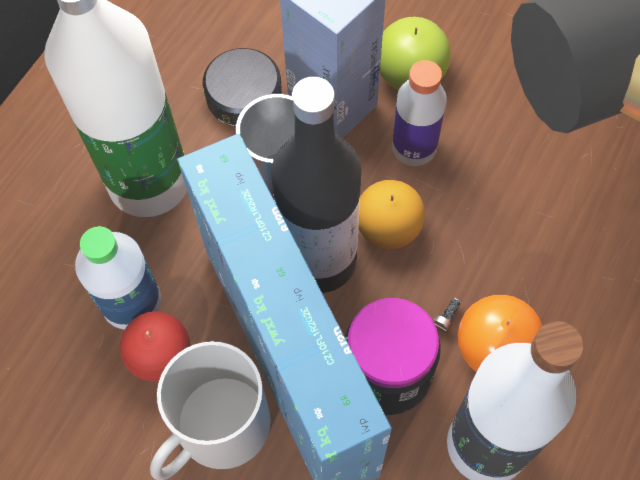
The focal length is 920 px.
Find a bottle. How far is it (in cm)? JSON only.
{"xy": [419, 115], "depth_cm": 89.3}
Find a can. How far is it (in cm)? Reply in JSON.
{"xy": [239, 82], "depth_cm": 98.8}
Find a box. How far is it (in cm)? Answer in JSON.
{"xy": [285, 316], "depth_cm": 70.3}
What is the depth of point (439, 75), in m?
0.87
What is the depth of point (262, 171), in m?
0.88
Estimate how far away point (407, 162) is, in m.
0.98
